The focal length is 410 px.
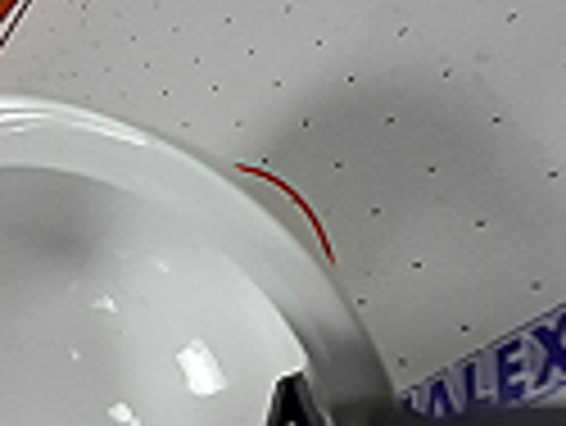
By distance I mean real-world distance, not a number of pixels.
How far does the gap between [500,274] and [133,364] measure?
13.4 centimetres

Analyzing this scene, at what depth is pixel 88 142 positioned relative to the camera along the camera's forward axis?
3.39 inches

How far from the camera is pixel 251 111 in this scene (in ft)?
0.639

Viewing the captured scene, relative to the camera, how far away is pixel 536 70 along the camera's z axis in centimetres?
13.7

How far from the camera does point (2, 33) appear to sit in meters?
0.326

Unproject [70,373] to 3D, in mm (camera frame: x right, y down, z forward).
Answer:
(-80, 61, 151)

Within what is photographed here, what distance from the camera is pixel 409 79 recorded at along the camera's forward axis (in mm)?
158

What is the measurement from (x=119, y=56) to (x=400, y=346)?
22.7 centimetres

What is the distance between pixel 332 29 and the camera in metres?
0.177

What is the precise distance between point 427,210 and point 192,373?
0.104 m

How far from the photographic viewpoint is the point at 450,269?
0.145 m

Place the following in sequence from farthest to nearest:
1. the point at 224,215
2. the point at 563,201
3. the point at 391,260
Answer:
the point at 391,260 → the point at 563,201 → the point at 224,215

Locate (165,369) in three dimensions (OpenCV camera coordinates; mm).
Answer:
(-44, 58, 150)

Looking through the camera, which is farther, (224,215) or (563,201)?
(563,201)

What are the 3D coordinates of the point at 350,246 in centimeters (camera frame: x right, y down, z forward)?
(2.7, 1.3, 16.4)

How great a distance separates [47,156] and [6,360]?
0.098 metres

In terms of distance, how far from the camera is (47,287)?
0.471 ft

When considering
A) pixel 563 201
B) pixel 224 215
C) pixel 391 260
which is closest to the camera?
pixel 224 215

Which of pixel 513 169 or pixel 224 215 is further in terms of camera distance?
pixel 513 169

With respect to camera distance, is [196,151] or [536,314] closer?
[196,151]

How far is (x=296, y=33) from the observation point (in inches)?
7.34

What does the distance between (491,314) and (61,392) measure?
6.13 inches
